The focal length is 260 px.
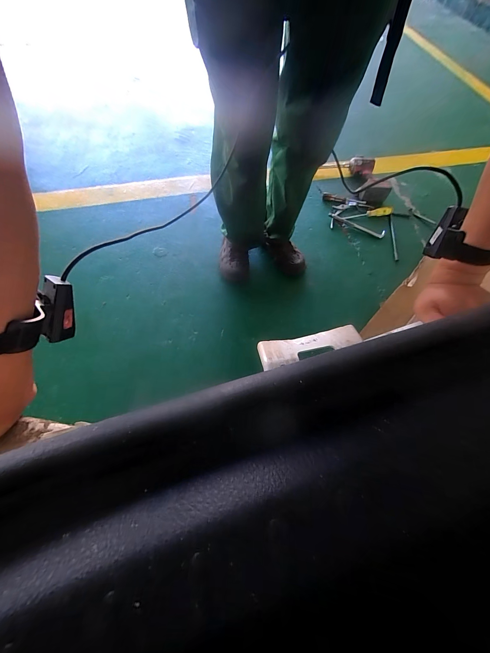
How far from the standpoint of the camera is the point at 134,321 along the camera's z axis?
2.813ft

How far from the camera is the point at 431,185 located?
1.147m

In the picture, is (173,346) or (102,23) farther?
(102,23)

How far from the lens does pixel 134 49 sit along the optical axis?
1463mm

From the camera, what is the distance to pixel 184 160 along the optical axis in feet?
4.109

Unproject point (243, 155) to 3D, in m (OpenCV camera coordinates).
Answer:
(-0.003, -0.390, 0.584)

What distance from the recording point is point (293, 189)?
29.87 inches

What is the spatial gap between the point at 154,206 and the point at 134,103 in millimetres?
944

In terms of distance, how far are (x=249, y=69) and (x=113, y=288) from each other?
2.366 feet

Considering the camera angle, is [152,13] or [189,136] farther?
[152,13]

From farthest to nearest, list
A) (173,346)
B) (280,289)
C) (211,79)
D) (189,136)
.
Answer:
(189,136)
(280,289)
(173,346)
(211,79)

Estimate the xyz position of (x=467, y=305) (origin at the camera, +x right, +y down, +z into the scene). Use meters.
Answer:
(0.265, -0.025, 0.304)

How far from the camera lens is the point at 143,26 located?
1447mm

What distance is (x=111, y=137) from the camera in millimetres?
1300

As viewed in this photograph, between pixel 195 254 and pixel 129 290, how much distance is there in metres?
0.277

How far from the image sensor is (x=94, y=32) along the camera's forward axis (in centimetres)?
134.6

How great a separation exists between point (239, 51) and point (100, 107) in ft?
4.810

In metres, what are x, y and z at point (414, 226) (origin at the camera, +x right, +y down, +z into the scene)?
(0.724, -0.429, 1.097)

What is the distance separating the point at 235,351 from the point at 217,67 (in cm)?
66.6

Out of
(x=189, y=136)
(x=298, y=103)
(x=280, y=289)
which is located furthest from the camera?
(x=189, y=136)

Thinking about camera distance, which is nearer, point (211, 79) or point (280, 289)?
point (211, 79)

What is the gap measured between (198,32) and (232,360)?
0.722 meters

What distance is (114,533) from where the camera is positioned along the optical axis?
0.085m
